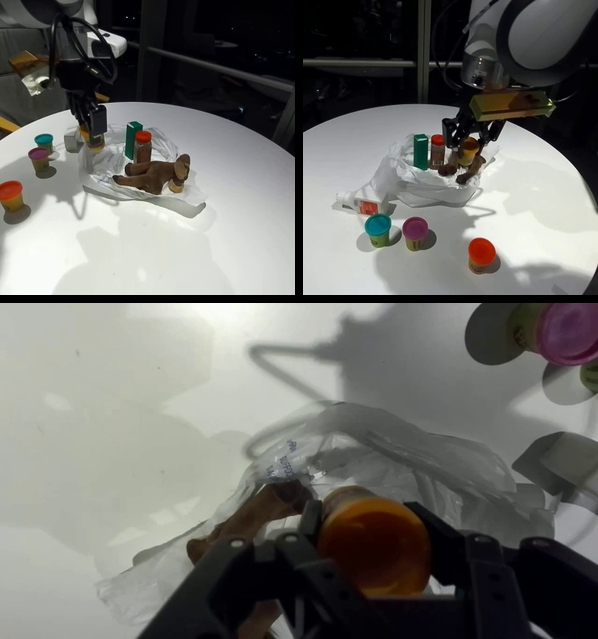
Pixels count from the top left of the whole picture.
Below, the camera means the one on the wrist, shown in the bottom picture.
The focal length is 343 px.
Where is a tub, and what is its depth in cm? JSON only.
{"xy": [373, 541], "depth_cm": 14.3}
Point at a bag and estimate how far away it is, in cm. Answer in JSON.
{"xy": [349, 414], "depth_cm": 25.2}
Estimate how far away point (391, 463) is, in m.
0.303
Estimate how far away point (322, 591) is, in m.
0.089
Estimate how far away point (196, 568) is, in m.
0.107
